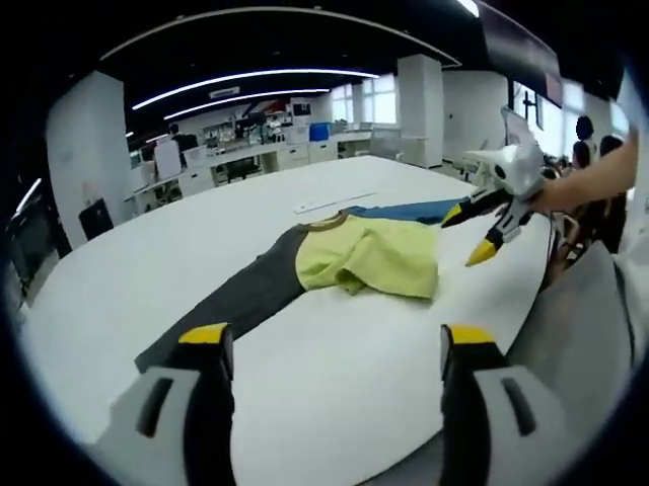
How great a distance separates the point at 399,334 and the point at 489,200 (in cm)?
25.1

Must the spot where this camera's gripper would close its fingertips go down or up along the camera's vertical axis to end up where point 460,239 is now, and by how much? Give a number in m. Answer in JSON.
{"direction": "up", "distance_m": 0.047}

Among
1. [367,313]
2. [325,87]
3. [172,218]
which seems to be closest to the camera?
[367,313]

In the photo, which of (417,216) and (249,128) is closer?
(417,216)

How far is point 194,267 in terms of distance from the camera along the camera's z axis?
0.41 meters

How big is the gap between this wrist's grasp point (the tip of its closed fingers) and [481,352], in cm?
8.9

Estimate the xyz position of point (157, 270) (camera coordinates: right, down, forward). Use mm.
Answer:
(-443, 82, 395)

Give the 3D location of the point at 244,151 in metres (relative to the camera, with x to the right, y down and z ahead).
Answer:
(-1.192, -1.155, 2.503)

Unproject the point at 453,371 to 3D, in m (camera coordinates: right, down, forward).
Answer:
(0.054, 0.060, 0.072)

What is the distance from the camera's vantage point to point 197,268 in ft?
1.32

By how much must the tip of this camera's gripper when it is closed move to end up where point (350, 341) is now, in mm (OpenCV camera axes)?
(23, 84, 130)

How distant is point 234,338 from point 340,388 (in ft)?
0.53

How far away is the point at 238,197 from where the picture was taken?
2.590ft

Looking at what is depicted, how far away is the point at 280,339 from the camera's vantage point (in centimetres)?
26.0

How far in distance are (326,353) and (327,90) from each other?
765.1 cm

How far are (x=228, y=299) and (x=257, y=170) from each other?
3.20 metres

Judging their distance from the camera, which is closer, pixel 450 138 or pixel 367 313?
pixel 367 313

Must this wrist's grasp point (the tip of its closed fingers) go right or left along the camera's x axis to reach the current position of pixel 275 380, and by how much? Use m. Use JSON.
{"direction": "left", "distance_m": 0.068}

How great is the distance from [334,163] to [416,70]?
4059mm

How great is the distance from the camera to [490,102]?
120.21 inches

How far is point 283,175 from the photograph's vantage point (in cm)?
102.3

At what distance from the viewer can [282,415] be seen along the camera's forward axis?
6.58 inches

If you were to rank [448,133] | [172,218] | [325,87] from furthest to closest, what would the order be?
1. [325,87]
2. [448,133]
3. [172,218]

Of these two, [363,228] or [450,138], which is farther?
[450,138]

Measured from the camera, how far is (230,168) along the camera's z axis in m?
2.89

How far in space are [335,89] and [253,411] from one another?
7.76 metres

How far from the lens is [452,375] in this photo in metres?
0.07
